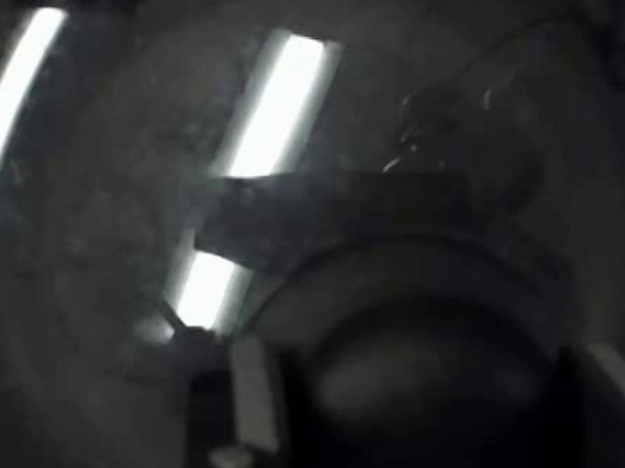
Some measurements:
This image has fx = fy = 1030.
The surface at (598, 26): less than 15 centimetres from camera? no
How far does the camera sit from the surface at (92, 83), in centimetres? The depth is 21.2 centimetres.
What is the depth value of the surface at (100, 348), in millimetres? It's about 216 millimetres away.
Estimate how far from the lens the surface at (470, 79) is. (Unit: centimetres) Maybe 21.5 centimetres.
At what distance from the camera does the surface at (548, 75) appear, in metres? I'd estimate 0.217 metres.
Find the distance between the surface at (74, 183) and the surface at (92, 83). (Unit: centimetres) approx 2.1 centimetres
